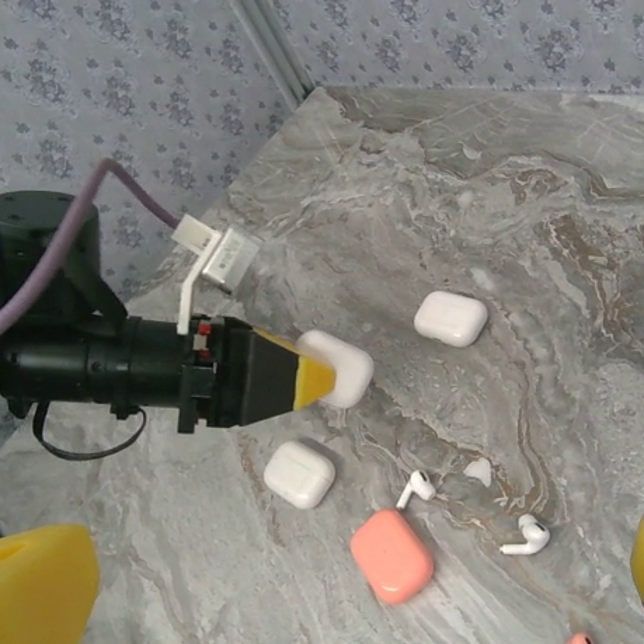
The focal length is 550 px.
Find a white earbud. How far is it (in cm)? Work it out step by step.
Position in the image: (535, 533)
Endpoints: (517, 554), (538, 523)
Span in the image = sqrt((538 - 517)^2 + (554 - 523)^2) = 37 px
Real span ≈ 2.5 cm
Depth = focal length * real span / span in the image = 550 * 2.5 / 37 = 37.2 cm
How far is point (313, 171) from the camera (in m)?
0.702
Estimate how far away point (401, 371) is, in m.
0.472
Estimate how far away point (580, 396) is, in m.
0.395
